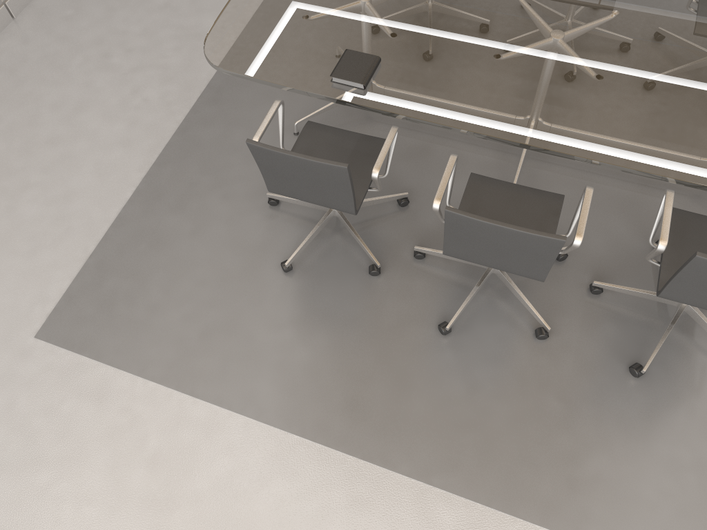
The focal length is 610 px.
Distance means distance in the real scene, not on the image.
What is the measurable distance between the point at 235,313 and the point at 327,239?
582 millimetres

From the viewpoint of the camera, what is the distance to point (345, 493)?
244 centimetres

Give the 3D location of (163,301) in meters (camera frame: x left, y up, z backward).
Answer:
(0.91, -0.18, -2.93)

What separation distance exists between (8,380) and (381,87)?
211 cm

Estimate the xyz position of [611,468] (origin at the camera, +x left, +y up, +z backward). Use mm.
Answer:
(-1023, -810, -2430)

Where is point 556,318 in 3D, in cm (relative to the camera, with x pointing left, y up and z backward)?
(-92, -24, -277)

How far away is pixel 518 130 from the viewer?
2.41 m

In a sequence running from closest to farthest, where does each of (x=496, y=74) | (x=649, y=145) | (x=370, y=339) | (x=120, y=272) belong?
(x=649, y=145) → (x=496, y=74) → (x=370, y=339) → (x=120, y=272)

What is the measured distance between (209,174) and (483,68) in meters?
1.55

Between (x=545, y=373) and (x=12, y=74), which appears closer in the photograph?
(x=545, y=373)

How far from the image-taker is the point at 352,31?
2.77 metres

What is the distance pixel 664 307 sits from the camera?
2774mm

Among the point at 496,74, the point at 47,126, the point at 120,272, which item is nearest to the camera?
the point at 496,74

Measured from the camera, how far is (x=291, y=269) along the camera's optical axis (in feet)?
9.72

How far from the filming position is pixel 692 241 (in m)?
2.45

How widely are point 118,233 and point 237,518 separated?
1567mm

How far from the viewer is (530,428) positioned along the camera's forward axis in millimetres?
2528

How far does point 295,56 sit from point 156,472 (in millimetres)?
1868

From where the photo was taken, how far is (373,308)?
2.85 meters

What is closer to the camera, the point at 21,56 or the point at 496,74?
the point at 496,74

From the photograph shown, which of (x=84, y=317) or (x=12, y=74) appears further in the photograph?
(x=12, y=74)

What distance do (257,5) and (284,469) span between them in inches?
83.0

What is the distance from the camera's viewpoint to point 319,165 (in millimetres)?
2316
